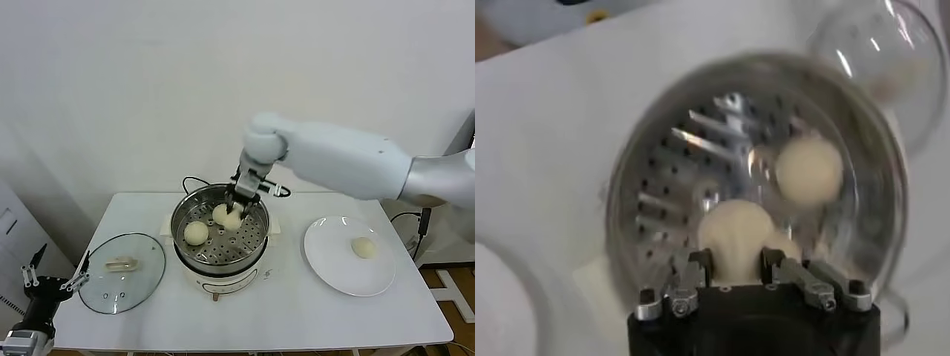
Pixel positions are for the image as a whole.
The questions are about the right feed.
What's the depth to the point at x=629, y=182?
roughly 30.1 cm
I need to know if the point at x=693, y=87 is closer than 68 cm to the camera. Reply YES or NO.
YES
Camera-to-point at x=602, y=185 range?
roughly 47.0 cm
So how far away from us is the point at x=885, y=232 in this picture?
roughly 33.8 cm
What depth does the camera see the point at x=532, y=91 at?
roughly 43.3 cm
